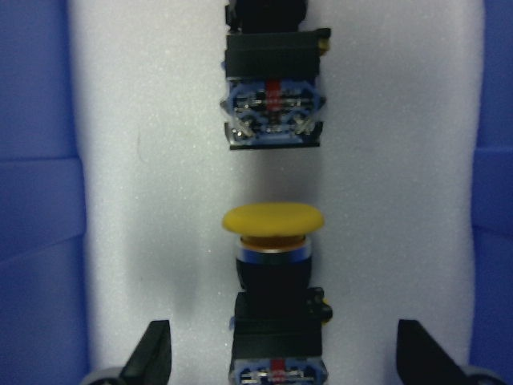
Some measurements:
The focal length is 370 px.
Projected onto the approach axis, the distance from the fingertips to the white foam located at (387, 176) comes to 0.8 centimetres.
To center the white foam located at (387, 176) on the tool axis, the gripper moves 4.3 centimetres right and 6.4 centimetres up.
